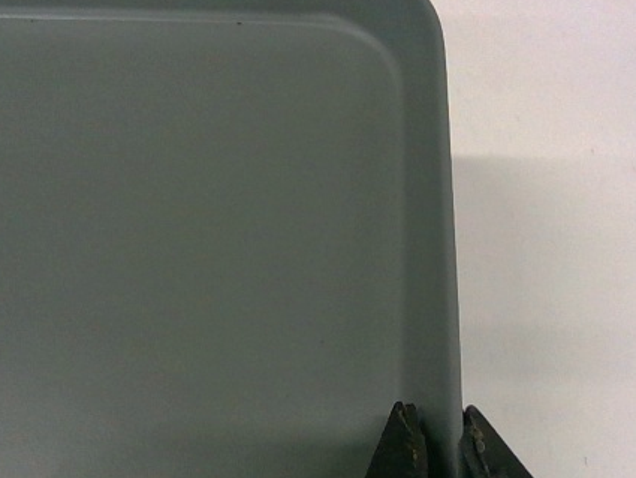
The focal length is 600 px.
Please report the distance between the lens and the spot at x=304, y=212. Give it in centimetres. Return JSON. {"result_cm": 13.0}
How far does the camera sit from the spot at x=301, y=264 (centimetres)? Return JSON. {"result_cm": 12.3}
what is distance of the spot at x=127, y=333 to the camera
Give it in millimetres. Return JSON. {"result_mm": 115}
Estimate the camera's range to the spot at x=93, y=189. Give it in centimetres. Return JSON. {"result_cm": 13.5}
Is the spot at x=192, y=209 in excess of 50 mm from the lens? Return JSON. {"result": true}
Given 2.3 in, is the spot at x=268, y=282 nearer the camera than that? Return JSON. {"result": false}
